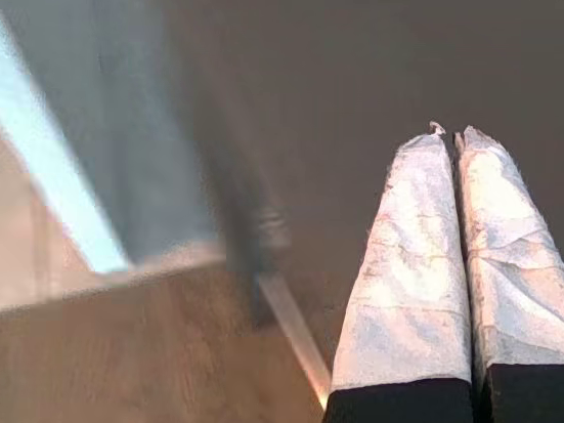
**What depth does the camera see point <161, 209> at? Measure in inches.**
I'd say 35.0 inches.

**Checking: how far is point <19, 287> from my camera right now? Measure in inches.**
Maybe 33.2 inches.

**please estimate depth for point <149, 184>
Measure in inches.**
Estimated at 35.7 inches.

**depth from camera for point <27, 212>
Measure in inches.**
Looks like 35.2 inches.

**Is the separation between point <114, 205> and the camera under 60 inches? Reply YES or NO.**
YES

